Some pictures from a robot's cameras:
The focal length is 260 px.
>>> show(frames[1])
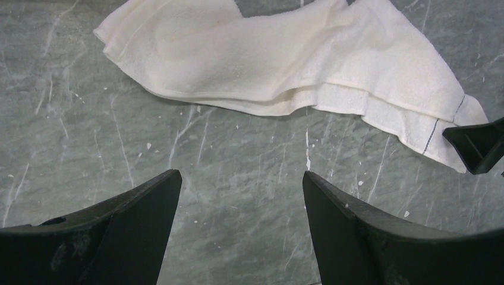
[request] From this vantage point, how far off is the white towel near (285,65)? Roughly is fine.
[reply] 0.30 m
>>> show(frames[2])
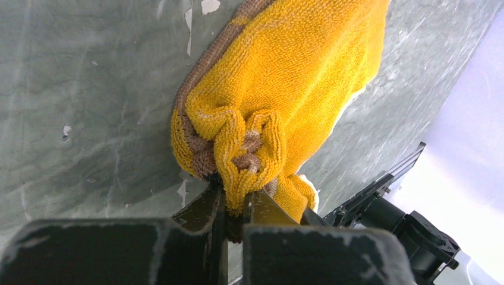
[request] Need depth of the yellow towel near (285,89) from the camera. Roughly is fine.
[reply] 0.14 m
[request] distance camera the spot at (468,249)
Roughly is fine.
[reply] 0.63 m
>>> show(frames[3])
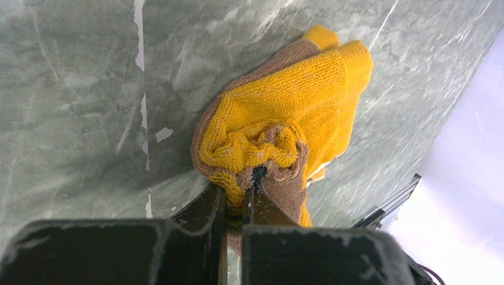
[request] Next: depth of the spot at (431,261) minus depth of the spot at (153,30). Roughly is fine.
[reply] 0.56 m
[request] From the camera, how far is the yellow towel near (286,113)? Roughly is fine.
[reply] 0.13 m
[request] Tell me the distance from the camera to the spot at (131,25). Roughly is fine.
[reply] 0.10 m
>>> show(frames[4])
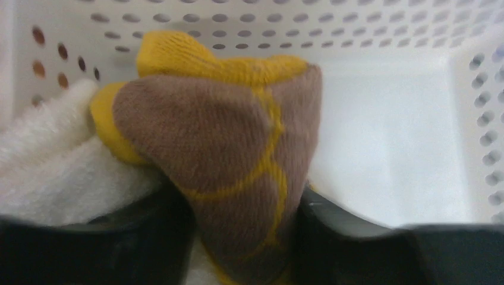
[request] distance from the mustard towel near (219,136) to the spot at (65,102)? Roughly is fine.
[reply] 0.06 m
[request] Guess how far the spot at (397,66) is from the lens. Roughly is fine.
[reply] 0.19 m
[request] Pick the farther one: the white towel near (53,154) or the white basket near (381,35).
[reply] the white basket
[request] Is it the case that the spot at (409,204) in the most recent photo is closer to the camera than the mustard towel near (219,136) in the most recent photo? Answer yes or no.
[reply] no
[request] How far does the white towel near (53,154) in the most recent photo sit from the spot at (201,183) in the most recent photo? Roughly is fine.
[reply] 0.05 m
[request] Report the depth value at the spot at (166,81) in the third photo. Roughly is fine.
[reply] 0.12 m
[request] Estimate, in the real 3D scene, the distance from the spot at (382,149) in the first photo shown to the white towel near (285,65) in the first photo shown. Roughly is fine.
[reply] 0.20 m
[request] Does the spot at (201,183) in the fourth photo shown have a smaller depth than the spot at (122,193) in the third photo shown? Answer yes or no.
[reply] yes
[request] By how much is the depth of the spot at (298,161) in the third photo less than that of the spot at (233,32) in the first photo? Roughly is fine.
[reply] 0.14 m
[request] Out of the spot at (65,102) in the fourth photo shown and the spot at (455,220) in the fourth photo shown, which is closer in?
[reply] the spot at (65,102) in the fourth photo shown
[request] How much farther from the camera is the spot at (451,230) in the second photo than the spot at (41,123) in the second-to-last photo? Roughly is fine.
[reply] 0.55 m
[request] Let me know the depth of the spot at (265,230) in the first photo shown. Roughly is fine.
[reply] 0.33 m
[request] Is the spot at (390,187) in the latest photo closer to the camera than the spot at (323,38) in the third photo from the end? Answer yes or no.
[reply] no
